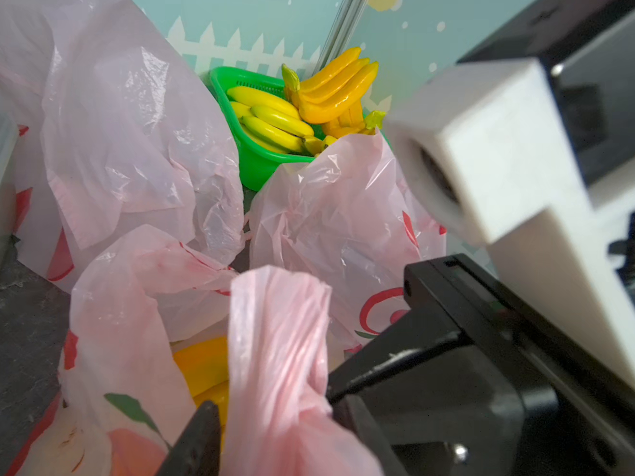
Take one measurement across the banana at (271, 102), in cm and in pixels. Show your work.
Real size ≈ 13.3 cm
Opposite edges: (227, 90), (296, 110)
Size in pixels = √((296 − 227)² + (110 − 90)²) = 72 px
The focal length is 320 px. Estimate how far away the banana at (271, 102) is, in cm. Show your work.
Distance from the camera = focal length × real size ÷ size in pixels = 320 × 13.3 ÷ 72 = 59.1 cm
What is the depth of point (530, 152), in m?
0.061
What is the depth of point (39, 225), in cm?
33.2
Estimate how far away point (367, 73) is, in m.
0.645
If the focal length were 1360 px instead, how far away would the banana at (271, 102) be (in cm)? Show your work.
Distance from the camera = focal length × real size ÷ size in pixels = 1360 × 13.3 ÷ 72 = 251.2 cm
